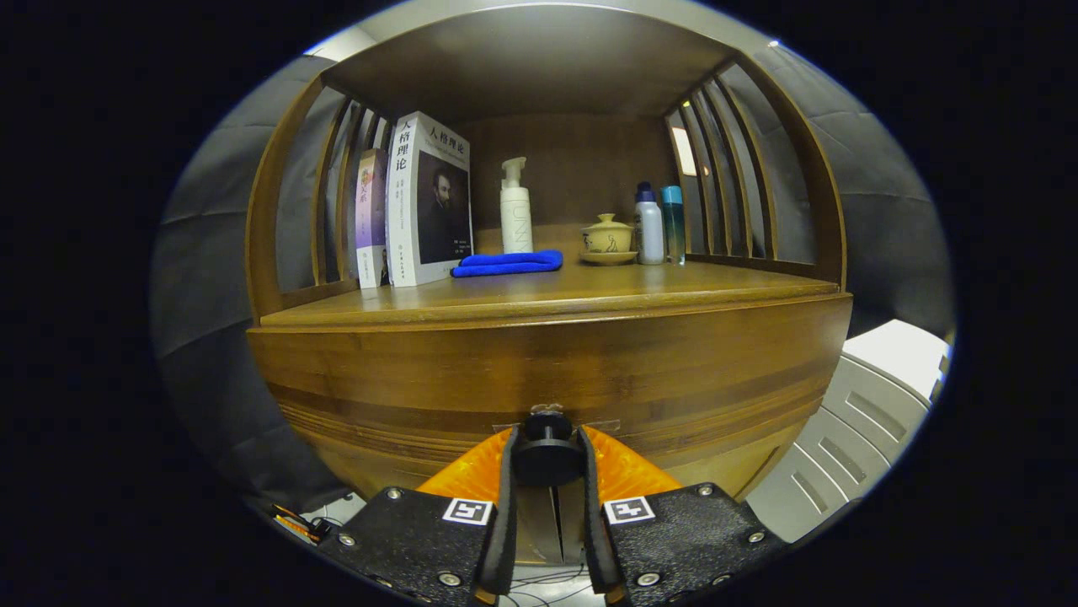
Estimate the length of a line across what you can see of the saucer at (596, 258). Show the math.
Actual span ≈ 7.7 cm
Edge pixels: (581, 258), (635, 257)
Span in the image = √((635 - 581)² + (258 - 257)²) = 54 px
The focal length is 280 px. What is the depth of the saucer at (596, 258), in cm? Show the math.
Depth = focal length × actual span / span in the image = 280 × 7.7 / 54 = 39.9 cm
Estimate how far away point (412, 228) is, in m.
0.27
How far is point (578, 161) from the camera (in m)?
0.44
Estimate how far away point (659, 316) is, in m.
0.14
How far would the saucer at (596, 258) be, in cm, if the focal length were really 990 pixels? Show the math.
Depth = focal length × actual span / span in the image = 990 × 7.7 / 54 = 141.2 cm
